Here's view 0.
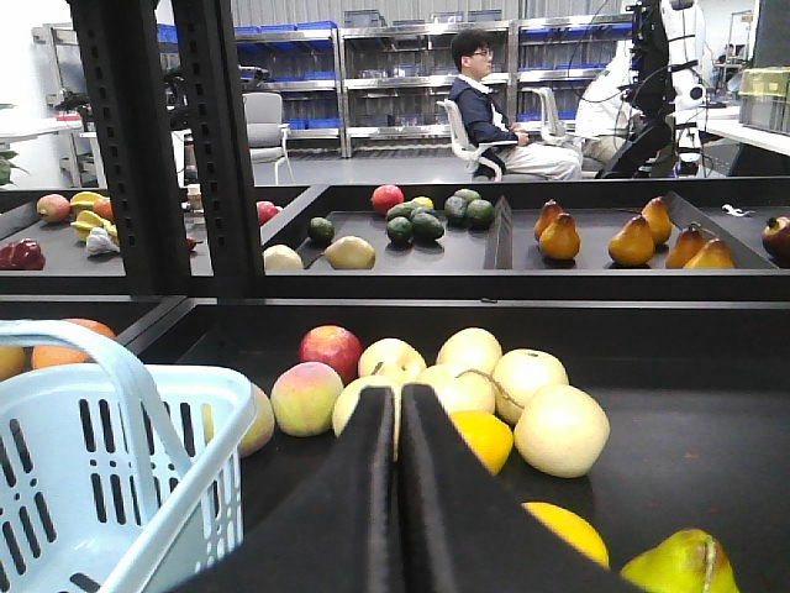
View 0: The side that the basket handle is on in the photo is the left.
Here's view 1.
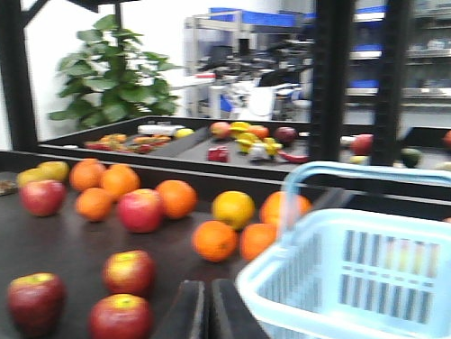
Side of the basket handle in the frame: right.
